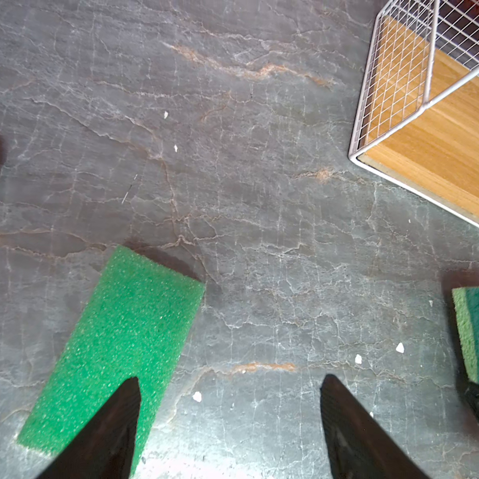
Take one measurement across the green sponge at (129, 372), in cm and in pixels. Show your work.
Actual span ≈ 6.6 cm
Opposite edges: (67, 343), (165, 389)
Span in the image = √((165 - 67)² + (389 - 343)²) = 108 px
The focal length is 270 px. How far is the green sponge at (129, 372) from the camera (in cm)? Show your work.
Distance from the camera = focal length · actual span / span in the image = 270 · 6.6 / 108 = 16.5 cm
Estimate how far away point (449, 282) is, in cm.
28.6
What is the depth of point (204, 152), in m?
0.24
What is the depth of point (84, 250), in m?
0.19
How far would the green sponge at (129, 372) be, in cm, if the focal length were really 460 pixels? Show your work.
Distance from the camera = focal length · actual span / span in the image = 460 · 6.6 / 108 = 28.1 cm
